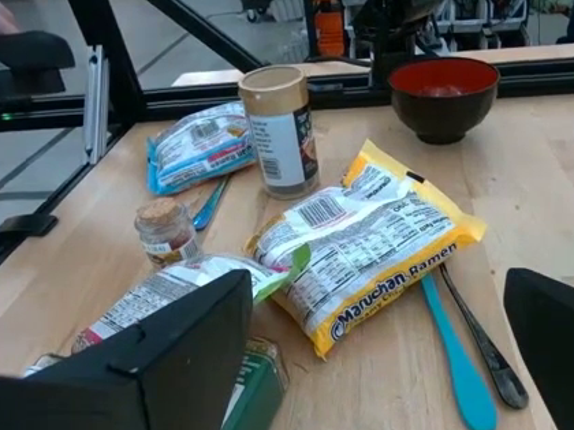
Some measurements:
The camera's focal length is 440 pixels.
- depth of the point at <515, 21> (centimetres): 185.1
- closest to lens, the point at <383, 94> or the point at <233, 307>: point at <233, 307>
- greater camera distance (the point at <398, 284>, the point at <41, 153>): point at <41, 153>
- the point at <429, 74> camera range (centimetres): 49.6
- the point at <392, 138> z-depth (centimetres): 49.2
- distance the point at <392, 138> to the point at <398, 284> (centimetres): 24.8
